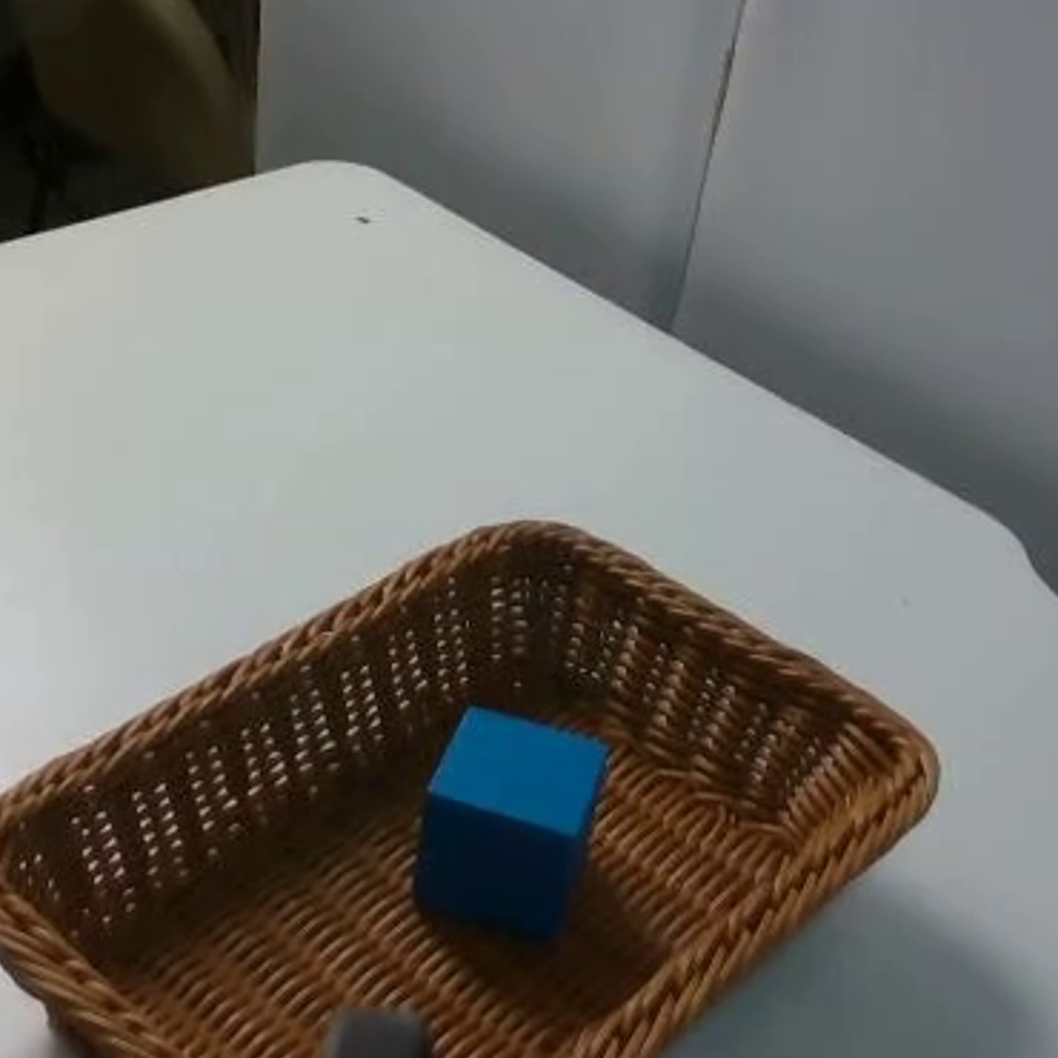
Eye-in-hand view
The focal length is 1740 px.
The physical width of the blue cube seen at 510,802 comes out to 2.0 inches.
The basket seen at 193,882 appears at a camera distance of 23.4 inches.
